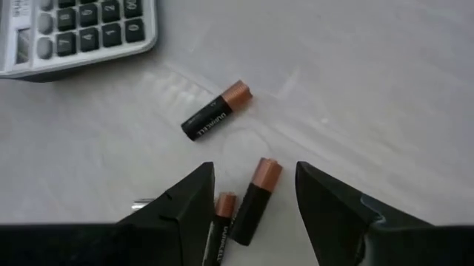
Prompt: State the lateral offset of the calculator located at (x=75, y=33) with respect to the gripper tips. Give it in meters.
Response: 0.134 meters left, more or less.

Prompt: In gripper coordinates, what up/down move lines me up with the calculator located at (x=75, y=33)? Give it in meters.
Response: Shift 0.063 meters up.

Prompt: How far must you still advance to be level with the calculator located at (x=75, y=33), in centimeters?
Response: I'd say 10.2 centimeters.

